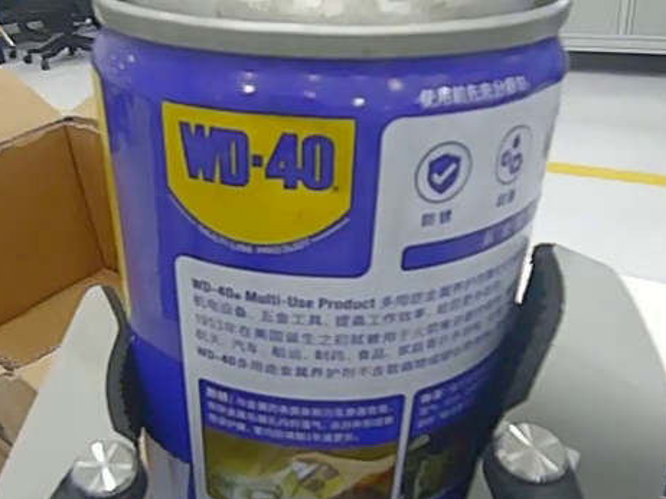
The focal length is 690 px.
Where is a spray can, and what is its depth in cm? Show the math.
Pixel: (319, 371)
Edges: (111, 178), (544, 178)
Apparent size = 544 - 111 = 433 px
True size: about 5.6 cm
Depth = focal length * true size / apparent size = 690 * 5.6 / 433 = 8.9 cm
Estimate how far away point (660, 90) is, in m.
3.098
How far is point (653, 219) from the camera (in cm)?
200.3
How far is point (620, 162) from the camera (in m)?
2.414
